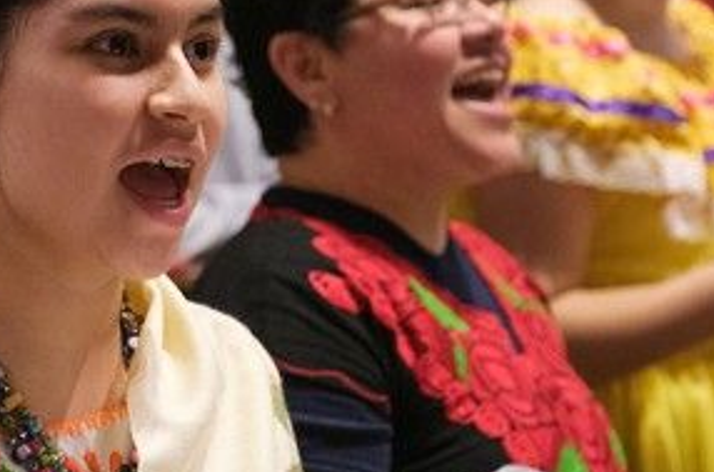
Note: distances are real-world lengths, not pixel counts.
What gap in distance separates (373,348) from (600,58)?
79cm

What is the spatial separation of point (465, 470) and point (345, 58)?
1.41 ft

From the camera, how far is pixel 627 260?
2.99m

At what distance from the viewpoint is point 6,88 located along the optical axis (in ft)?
5.74

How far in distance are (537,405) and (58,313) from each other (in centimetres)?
76

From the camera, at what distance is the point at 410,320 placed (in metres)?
2.37

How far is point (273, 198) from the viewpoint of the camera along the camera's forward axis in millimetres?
2519

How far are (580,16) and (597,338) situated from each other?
1.32 ft

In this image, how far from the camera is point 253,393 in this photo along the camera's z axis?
1.93 m

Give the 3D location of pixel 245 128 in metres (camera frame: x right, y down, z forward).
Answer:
(-0.17, -0.16, 3.82)

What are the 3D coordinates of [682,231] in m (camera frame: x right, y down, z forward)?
(0.38, -0.01, 3.00)

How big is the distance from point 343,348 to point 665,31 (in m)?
1.01

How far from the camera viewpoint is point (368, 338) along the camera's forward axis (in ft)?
7.62

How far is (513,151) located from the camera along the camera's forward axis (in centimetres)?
255

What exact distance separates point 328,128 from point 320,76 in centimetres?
5

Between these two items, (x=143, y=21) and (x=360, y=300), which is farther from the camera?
(x=360, y=300)

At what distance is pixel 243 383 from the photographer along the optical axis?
1925 millimetres

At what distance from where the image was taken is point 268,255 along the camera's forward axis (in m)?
2.36

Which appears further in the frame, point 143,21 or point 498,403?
point 498,403

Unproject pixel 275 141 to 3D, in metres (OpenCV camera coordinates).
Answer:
(-0.08, -0.09, 2.55)
